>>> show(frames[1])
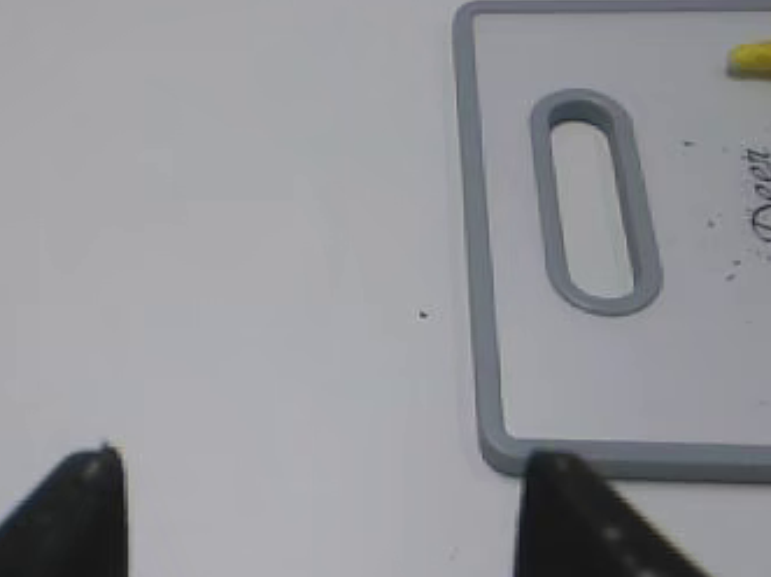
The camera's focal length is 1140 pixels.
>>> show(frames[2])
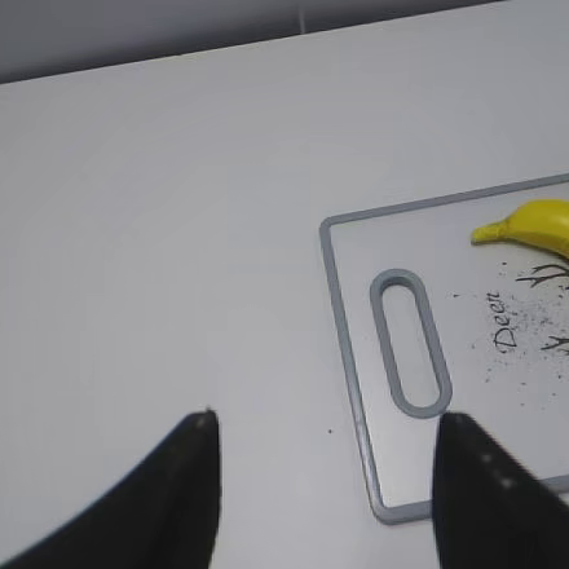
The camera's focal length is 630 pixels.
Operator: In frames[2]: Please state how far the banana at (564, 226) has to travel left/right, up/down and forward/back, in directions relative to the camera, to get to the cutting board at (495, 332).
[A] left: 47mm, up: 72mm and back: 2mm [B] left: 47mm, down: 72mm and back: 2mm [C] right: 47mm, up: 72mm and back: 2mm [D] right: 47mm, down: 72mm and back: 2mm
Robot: B
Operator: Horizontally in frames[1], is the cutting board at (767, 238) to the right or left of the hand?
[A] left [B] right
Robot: B
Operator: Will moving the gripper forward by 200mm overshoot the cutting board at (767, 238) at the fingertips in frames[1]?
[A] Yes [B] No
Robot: B
